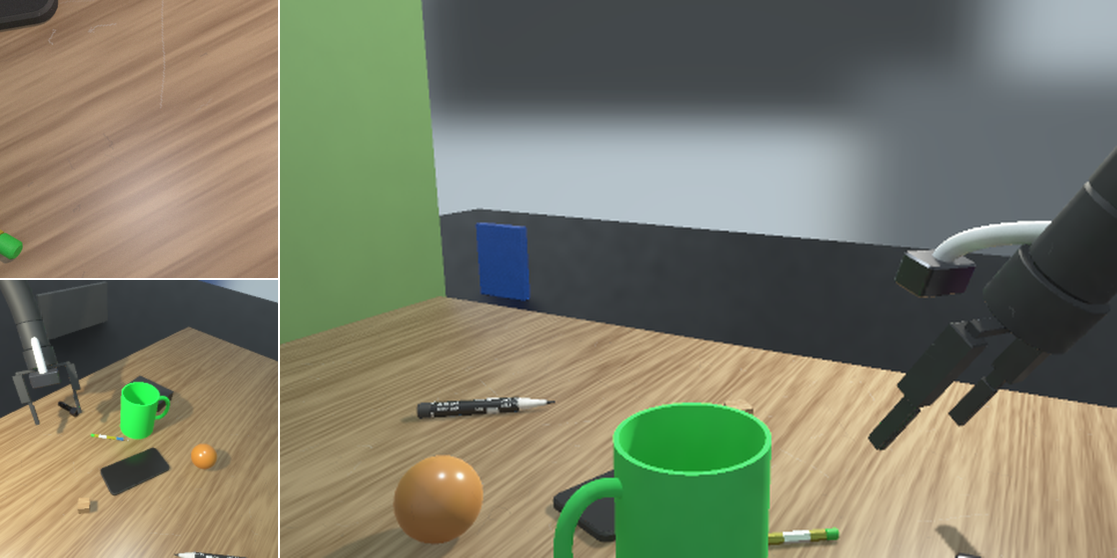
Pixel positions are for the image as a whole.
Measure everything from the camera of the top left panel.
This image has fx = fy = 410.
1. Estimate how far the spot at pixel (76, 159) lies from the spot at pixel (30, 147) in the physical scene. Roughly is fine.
~0.02 m
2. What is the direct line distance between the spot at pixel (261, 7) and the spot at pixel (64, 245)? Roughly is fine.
Just about 0.13 m.
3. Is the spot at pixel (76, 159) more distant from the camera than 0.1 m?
Yes
